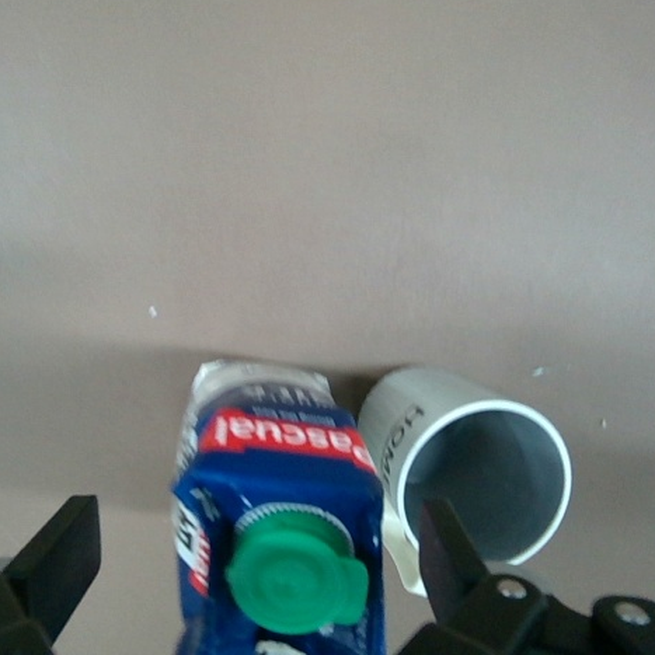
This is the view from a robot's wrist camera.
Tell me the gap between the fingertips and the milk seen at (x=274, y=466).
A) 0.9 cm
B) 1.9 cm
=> B)
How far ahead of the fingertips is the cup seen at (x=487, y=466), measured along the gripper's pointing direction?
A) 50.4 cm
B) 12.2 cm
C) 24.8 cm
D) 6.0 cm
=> B)
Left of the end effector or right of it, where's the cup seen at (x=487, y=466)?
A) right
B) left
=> A)
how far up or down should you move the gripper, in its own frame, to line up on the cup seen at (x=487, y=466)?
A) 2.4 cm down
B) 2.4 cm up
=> A)
